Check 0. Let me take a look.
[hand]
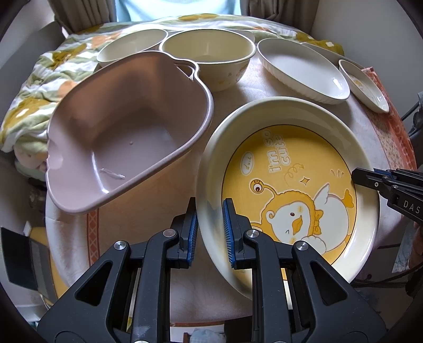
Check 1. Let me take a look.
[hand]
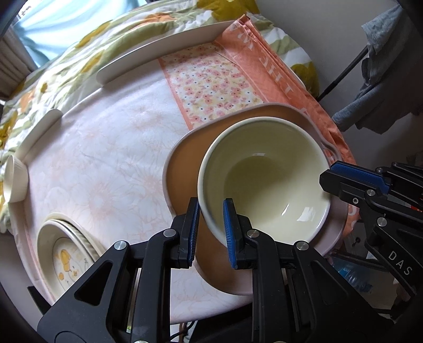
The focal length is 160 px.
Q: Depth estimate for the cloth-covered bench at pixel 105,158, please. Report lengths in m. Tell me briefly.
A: It's 0.189 metres away.
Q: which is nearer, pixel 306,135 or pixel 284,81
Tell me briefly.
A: pixel 306,135
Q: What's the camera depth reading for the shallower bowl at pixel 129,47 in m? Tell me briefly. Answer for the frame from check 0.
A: Estimated at 0.200 metres.
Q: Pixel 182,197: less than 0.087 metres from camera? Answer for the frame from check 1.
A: Nope.
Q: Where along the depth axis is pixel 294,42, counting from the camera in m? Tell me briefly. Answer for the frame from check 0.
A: It's roughly 0.233 metres from the lens.
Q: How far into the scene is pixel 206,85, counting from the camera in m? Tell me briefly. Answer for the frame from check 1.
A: 0.212 metres from the camera.
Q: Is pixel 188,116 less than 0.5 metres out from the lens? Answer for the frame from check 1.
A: Yep.
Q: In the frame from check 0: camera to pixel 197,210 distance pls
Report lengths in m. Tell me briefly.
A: 0.103 metres, roughly.
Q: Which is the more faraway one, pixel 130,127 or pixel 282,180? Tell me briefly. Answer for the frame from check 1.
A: Pixel 130,127, it's more distant.
